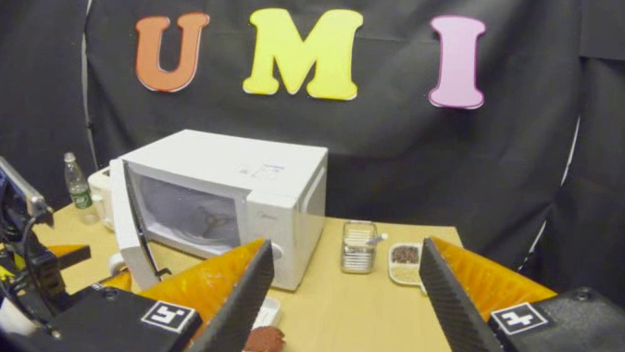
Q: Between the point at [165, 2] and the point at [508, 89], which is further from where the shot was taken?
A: the point at [165, 2]
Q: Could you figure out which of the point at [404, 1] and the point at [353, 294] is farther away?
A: the point at [404, 1]
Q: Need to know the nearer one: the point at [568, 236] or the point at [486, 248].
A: the point at [568, 236]
